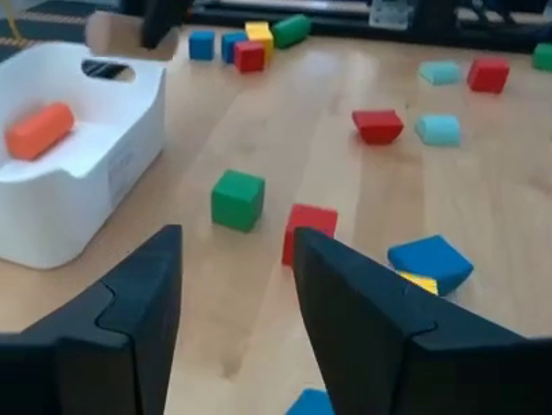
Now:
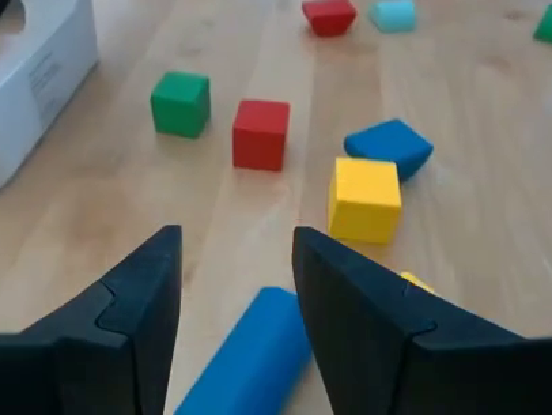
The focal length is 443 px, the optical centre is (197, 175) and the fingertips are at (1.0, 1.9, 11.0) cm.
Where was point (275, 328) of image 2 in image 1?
out of view
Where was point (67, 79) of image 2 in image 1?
[137, 165]
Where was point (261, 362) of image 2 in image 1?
out of view
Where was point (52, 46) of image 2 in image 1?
[129, 138]
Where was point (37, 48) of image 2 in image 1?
[117, 139]
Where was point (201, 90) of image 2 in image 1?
[257, 191]
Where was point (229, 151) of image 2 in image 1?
[279, 250]
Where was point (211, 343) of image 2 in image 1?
out of view
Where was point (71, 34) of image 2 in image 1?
[145, 127]
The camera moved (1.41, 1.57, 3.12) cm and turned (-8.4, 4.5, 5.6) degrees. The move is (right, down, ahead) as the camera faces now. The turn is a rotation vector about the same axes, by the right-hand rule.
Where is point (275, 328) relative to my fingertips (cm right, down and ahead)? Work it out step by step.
In image 1: out of view, so can't triangulate
Estimated depth: about 16.3 cm
Right of the camera = (x - centre x) * depth / focal length = (275 - 197) * 16.3 / 443 = 2.9 cm
Down from the camera = (y - centre y) * depth / focal length = (328 - 175) * 16.3 / 443 = 5.6 cm
From the fingertips = (right, down, depth) - fingertips = (2.9, 5.6, 16.3) - (1.0, 1.9, 11.0) = (1.9, 3.7, 5.3) cm
Would closing now pinch that exact spot? no
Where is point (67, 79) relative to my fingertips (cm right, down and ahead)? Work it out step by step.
In image 1: (137, 165)
Lens distortion: small
Without the rotation = (137, 165) rotated by (8.4, -4.5, -5.6) degrees = (96, 107)
Disparity in x = 96 - 67 = 29 px
Pixels from centre = 96 - 197 = -101 px
Depth = (focal length * move right - pixels from centre * move ahead) / disparity = (443 * 1.41 - (-101) * 3.12) / 29 = (624.63 - (-315.12)) / 29 = 939.75 / 29 = 32.4 cm
Right of the camera = (x - centre x) * depth / focal length = (67 - 197) * 32.4 / 443 = -9.5 cm
Down from the camera = (y - centre y) * depth / focal length = (79 - 175) * 32.4 / 443 = -7.0 cm
From the fingertips = (right, down, depth) - fingertips = (-9.5, -7.0, 32.4) - (1.0, 1.9, 11.0) = (-10.5, -8.9, 21.4) cm
Would closing now pinch that exact spot? no
